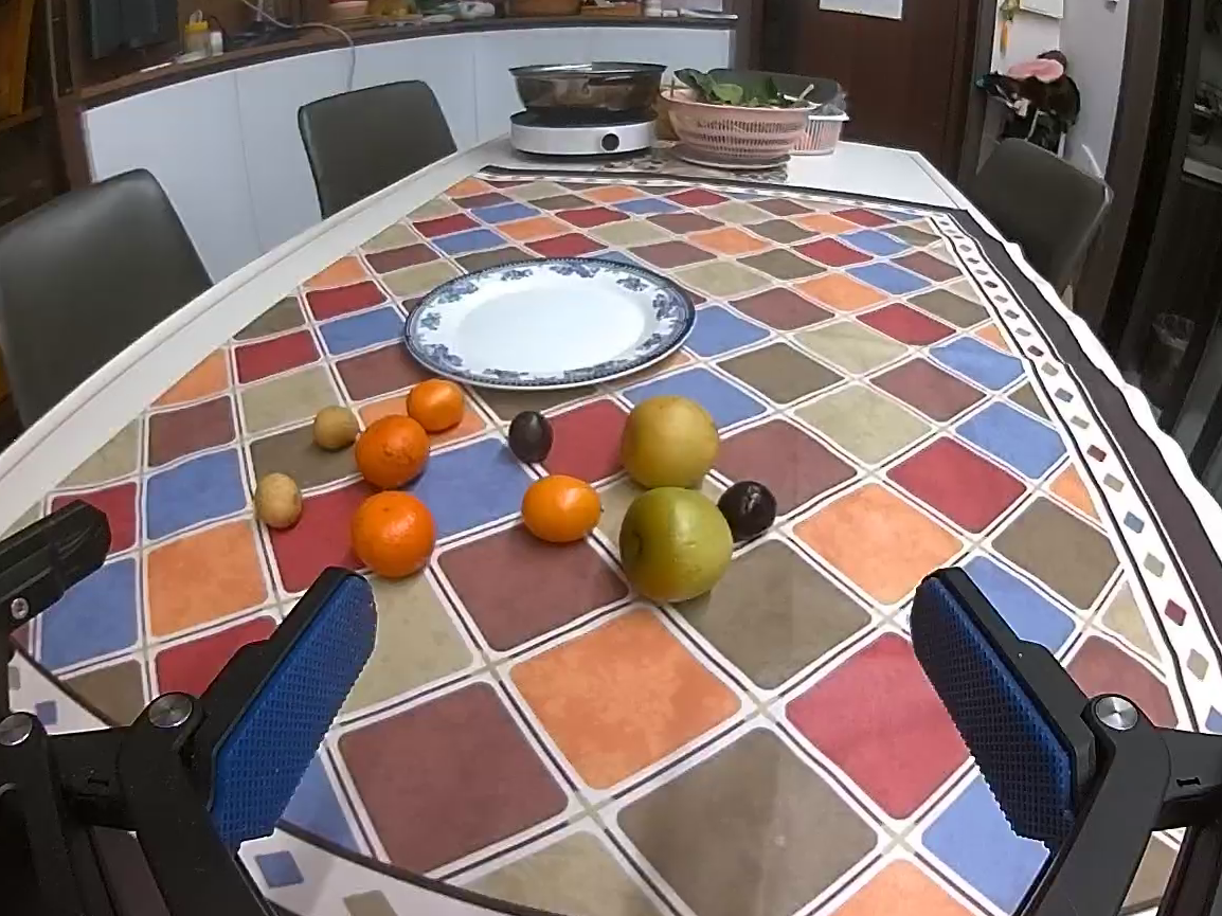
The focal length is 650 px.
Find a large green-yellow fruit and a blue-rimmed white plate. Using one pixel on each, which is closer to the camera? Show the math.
Large green-yellow fruit: at (666, 434), depth: about 31.6 cm
Blue-rimmed white plate: at (525, 324), depth: about 49.6 cm
Depths: 31.6 < 49.6
Answer: large green-yellow fruit
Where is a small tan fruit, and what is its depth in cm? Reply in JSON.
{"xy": [277, 501], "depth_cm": 29.1}
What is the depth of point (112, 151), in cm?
78.5
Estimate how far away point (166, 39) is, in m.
1.102
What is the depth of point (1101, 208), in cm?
65.3
